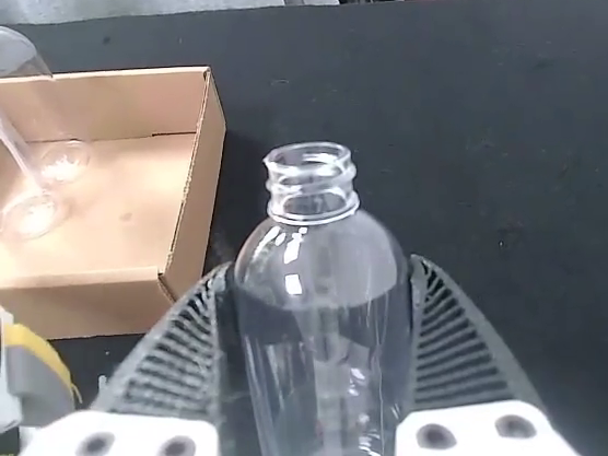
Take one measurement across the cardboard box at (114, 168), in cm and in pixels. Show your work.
Actual span ≈ 14.9 cm
Edges: (87, 335), (131, 72)
Span in the image = √((131 − 87)² + (335 − 72)²) = 267 px
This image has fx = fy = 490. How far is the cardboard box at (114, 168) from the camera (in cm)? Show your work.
Depth = focal length × actual span ÷ span in the image = 490 × 14.9 ÷ 267 = 27.3 cm
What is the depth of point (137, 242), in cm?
27.9
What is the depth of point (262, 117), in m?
0.332
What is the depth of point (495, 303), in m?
0.240
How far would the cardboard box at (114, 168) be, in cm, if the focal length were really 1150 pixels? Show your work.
Depth = focal length × actual span ÷ span in the image = 1150 × 14.9 ÷ 267 = 64.2 cm
